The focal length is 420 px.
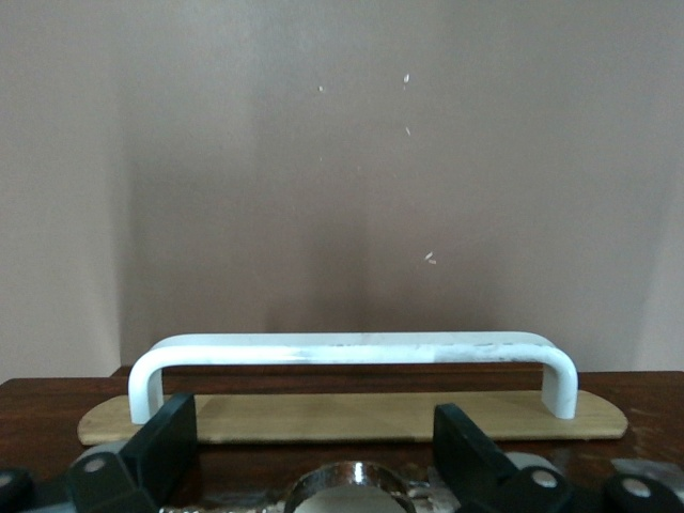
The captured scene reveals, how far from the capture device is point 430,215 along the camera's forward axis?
28.9cm

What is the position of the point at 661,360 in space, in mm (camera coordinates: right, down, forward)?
(249, 79, 324)

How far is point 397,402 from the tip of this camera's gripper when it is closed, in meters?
0.04

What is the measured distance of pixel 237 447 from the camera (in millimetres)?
160

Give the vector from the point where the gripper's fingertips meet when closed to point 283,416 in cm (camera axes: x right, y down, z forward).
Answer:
(-1.5, 0.2, 0.7)

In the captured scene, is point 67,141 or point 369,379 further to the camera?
point 67,141

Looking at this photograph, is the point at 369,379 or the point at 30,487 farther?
the point at 369,379

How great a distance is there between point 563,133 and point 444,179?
0.278 ft

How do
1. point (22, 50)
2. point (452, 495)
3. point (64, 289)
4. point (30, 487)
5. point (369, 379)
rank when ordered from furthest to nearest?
point (64, 289)
point (22, 50)
point (369, 379)
point (452, 495)
point (30, 487)

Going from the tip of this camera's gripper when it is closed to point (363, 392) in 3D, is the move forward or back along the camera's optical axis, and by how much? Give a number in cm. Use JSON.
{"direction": "forward", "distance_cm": 2.7}

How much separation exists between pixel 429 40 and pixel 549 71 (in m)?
0.08

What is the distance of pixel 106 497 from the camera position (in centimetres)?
9.1

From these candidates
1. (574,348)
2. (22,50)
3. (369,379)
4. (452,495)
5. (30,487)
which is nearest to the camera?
(30,487)

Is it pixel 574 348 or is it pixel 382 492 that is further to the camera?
pixel 574 348

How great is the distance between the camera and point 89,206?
0.932 ft

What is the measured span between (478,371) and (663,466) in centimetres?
7.9

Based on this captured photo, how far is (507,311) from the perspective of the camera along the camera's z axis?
1.018 feet

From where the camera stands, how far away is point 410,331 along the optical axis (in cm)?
31.3

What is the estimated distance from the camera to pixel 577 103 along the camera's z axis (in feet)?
0.89

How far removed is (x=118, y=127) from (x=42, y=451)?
0.20 metres

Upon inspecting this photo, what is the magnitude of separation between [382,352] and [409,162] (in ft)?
0.53

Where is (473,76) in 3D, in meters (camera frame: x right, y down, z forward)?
(0.083, -0.119, 0.265)

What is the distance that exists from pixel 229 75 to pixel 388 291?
0.592ft

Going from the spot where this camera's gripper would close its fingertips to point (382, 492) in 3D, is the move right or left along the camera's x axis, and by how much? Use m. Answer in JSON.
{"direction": "right", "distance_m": 0.023}

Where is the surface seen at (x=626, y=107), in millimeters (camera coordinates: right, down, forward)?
(186, -102, 272)

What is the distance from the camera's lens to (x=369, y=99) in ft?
0.88

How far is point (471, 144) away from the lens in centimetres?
27.7
